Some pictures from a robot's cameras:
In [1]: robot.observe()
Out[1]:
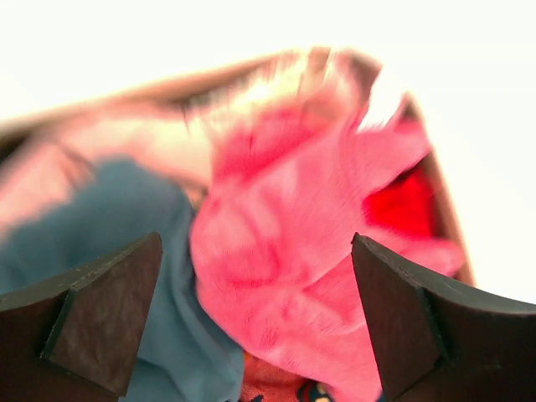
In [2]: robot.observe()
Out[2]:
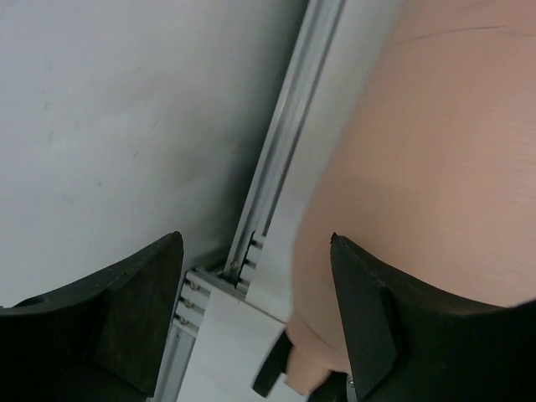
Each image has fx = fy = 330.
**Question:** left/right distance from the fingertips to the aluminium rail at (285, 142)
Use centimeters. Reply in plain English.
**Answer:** 2.5 cm right, more or less.

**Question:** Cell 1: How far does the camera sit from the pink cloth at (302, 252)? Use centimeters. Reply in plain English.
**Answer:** I'd say 23.5 cm.

